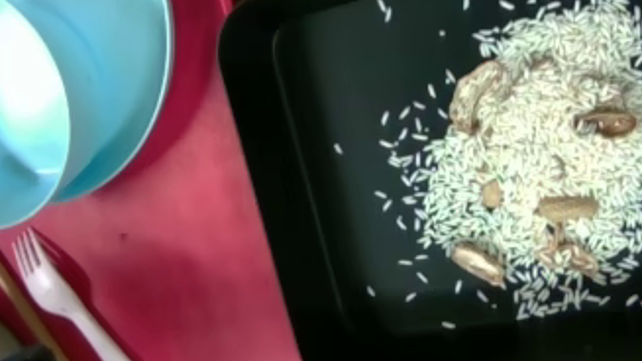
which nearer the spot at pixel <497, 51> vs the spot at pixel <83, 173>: spot at pixel <497, 51>
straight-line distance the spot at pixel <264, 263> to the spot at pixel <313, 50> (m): 0.11
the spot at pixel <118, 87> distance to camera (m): 0.33
